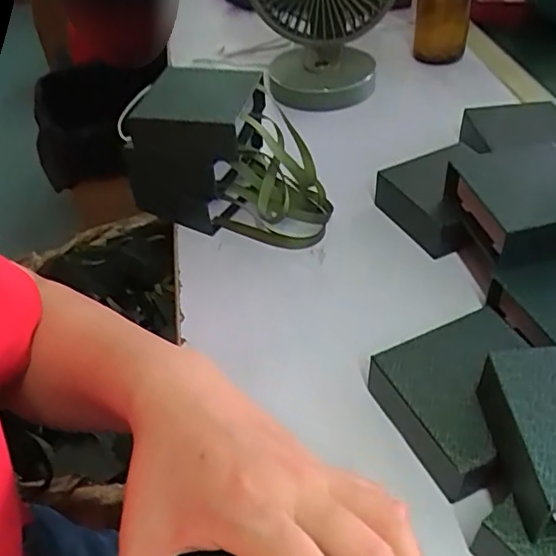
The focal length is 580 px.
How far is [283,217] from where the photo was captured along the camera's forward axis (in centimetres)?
47.8

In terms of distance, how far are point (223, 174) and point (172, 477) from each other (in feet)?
0.940

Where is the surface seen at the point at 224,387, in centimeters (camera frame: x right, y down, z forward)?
(-2.6, 5.4, 28.3)

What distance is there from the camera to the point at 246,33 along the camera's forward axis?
83.7 centimetres

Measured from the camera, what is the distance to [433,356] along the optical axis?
366 millimetres

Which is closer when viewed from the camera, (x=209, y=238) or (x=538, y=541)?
(x=538, y=541)

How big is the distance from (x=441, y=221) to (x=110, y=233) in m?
0.663

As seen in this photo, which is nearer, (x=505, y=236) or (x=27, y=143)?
(x=505, y=236)

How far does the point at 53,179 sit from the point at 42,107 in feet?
0.524

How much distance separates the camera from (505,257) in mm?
411

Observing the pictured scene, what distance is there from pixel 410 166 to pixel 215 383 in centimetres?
30.0

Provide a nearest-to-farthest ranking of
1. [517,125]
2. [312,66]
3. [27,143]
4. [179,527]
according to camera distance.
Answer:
[179,527] < [517,125] < [312,66] < [27,143]

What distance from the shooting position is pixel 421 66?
63.2 cm

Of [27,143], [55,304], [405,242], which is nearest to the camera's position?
[55,304]

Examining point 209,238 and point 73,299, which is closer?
point 73,299

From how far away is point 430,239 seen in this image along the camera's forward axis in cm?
46.9

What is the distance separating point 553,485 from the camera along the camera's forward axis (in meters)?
0.260

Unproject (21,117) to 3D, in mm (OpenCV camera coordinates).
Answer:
(-559, -349, 1255)

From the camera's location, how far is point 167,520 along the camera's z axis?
0.237 meters

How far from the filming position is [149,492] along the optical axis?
249 mm

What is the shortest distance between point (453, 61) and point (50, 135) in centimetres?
88.0

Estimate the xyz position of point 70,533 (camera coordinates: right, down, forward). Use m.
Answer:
(-0.165, 0.203, 0.459)

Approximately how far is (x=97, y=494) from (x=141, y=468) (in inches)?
16.48
